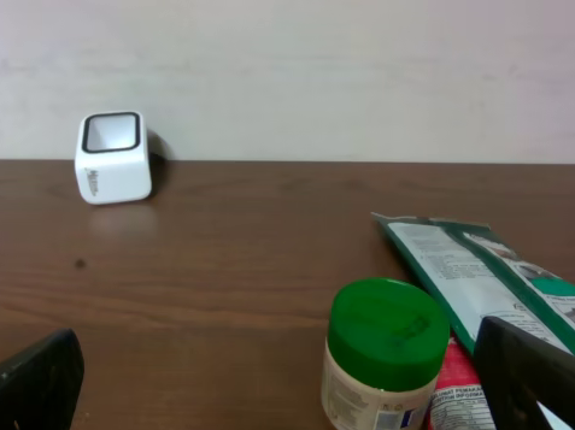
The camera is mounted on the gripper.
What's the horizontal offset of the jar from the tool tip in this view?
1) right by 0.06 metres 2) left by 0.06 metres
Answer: 1) right by 0.06 metres
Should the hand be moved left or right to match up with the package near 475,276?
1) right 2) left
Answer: 1) right
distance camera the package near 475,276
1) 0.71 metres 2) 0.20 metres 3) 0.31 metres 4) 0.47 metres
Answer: 3) 0.31 metres
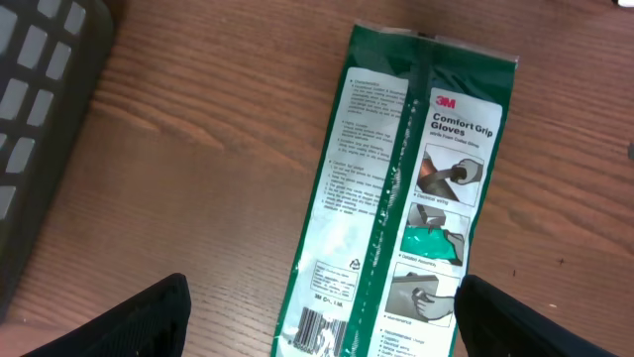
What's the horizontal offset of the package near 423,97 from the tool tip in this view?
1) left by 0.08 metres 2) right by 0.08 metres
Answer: 2) right by 0.08 metres
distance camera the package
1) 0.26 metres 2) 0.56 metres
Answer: 1) 0.26 metres
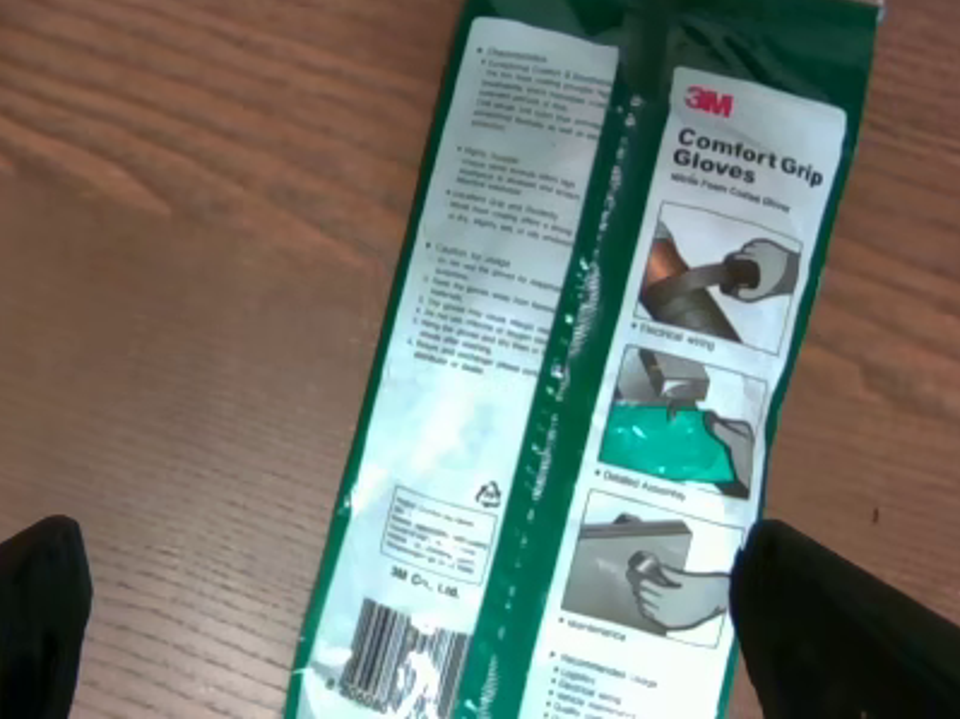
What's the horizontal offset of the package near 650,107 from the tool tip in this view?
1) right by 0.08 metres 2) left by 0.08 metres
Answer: 1) right by 0.08 metres
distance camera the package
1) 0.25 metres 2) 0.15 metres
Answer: 1) 0.25 metres
